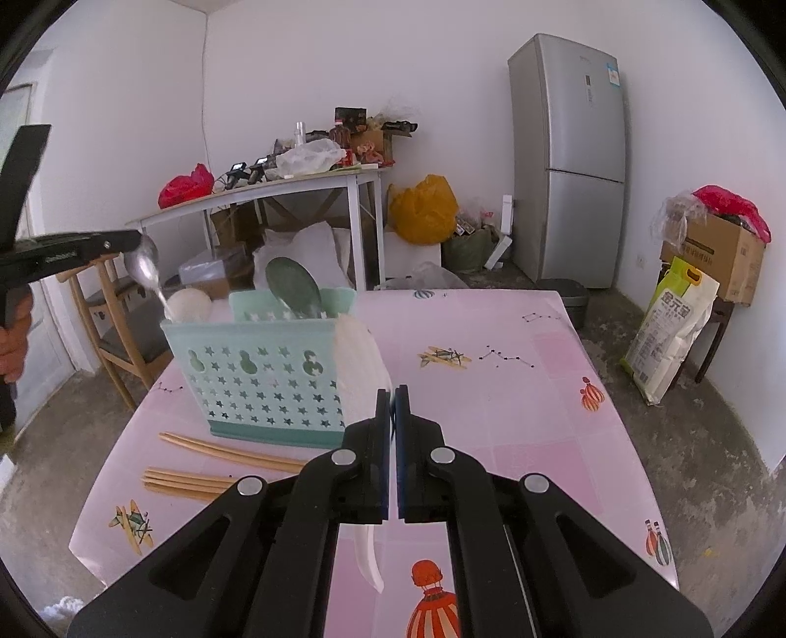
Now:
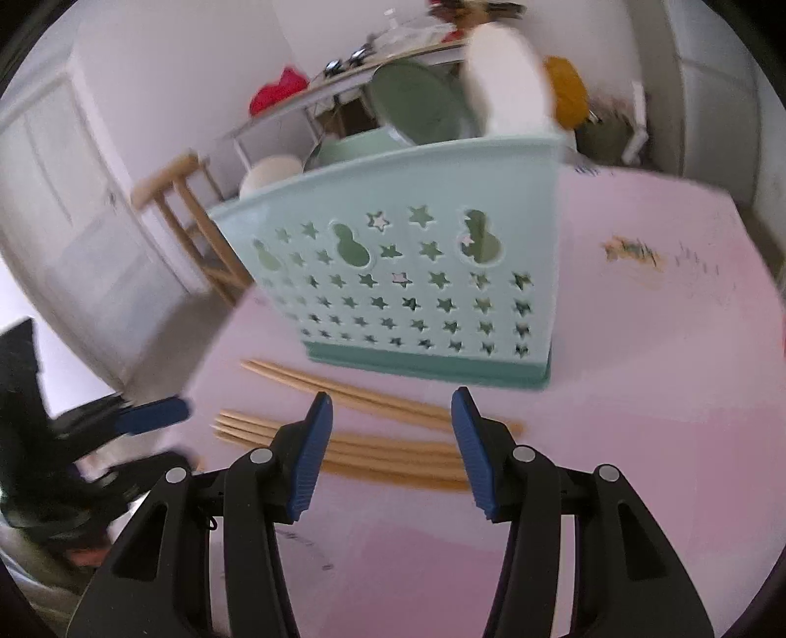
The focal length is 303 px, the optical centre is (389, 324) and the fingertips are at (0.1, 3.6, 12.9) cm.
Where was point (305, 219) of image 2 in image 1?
[224, 345]
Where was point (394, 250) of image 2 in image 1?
[270, 367]
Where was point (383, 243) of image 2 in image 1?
[265, 363]
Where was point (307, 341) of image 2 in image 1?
[211, 420]
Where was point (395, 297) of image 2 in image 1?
[270, 393]
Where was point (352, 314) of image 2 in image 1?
[244, 402]
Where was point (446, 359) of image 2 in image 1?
[301, 431]
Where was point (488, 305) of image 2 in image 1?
[320, 398]
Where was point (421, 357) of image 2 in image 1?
[286, 430]
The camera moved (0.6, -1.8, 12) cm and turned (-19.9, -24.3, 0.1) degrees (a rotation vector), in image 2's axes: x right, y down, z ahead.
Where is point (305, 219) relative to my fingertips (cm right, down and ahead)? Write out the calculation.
In image 1: (224, 345)
Lens distortion: too large to triangulate
Depth by eye ≈ 13.1 cm
Right of the camera ≈ -3.9 cm
Down from the camera ≈ -4.9 cm
Offset = (right, down, depth) - fingertips = (-3.9, -4.9, 13.1) - (0.1, 3.6, 12.9) = (-4.0, -8.5, 0.2) cm
Between the fingers? no
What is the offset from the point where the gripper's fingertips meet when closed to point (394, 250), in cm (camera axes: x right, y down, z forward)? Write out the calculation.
In image 1: (270, 367)
Lens distortion: too large to triangulate
Depth by eye ≈ 12.8 cm
Right of the camera = (x - centre x) · depth / focal length = (394 - 389) · 12.8 / 303 = 0.2 cm
Down from the camera = (y - centre y) · depth / focal length = (250 - 324) · 12.8 / 303 = -3.1 cm
Offset = (right, down, depth) - fingertips = (0.2, -3.1, 12.8) - (0.1, 3.6, 12.9) = (0.1, -6.7, -0.1) cm
Between the fingers? no
